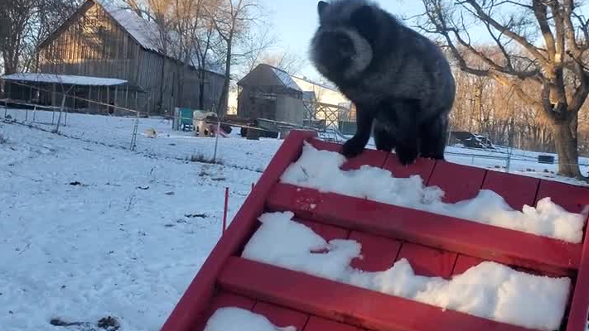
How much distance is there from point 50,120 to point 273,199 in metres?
28.2

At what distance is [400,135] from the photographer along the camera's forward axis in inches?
171

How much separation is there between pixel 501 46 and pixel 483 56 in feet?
3.51

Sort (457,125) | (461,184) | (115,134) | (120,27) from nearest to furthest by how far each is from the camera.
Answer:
(461,184) < (115,134) < (120,27) < (457,125)

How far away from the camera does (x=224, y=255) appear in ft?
10.2

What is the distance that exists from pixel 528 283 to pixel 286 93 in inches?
2158

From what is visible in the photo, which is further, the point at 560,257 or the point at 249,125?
the point at 249,125

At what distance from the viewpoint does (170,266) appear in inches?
325

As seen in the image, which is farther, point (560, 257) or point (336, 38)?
point (336, 38)

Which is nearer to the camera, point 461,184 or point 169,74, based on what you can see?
point 461,184

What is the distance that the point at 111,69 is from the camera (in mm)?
48778

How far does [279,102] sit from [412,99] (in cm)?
5262

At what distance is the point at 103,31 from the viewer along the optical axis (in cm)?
4724

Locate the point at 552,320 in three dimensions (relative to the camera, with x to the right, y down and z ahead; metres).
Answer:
(1.09, 0.66, 2.61)

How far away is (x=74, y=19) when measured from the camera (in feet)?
65.9

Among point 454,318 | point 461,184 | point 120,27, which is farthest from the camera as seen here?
point 120,27

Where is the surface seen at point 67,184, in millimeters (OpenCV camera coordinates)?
(-4757, 411, 13275)

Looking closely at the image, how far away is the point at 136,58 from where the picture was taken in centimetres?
4855

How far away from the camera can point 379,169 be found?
3.61 m

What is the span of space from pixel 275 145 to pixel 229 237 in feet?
89.4

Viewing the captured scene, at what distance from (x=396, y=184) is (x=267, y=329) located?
1149mm

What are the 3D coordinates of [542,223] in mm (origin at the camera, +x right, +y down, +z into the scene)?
(1210, 286, 3031)

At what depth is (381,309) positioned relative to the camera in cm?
273
